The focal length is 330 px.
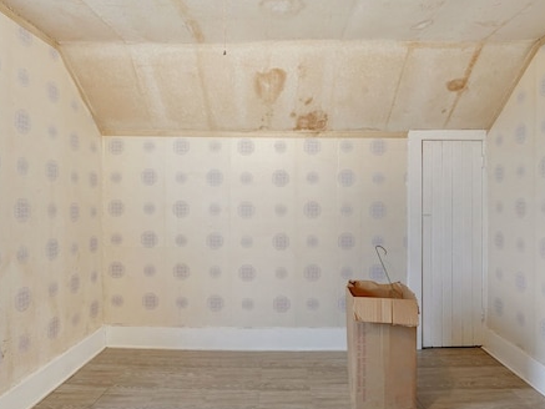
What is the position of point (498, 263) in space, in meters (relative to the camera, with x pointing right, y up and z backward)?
(1.67, -0.44, -2.42)

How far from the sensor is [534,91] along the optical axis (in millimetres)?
2040

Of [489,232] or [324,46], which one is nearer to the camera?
[324,46]

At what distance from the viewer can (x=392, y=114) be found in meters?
2.45

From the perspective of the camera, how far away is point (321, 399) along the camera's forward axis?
1952 mm

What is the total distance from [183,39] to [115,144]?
106cm

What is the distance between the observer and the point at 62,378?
2173 mm

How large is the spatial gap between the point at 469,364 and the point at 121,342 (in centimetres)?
258

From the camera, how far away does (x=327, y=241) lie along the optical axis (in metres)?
2.63

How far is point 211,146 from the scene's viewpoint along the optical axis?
2.62 meters

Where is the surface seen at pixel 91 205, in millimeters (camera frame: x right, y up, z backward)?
(-1343, -1, -2521)

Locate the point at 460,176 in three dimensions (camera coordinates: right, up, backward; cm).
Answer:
(147, 22, -255)

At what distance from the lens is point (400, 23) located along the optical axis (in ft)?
5.99

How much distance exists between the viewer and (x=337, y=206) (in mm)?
2605

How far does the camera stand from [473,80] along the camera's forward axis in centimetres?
222

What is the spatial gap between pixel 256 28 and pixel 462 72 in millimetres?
1415

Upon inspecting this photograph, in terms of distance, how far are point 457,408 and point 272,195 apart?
1756mm

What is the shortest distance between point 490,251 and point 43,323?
3093 mm

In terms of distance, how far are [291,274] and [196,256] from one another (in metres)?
0.76

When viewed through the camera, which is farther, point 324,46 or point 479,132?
point 479,132

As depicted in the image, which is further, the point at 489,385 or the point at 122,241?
the point at 122,241
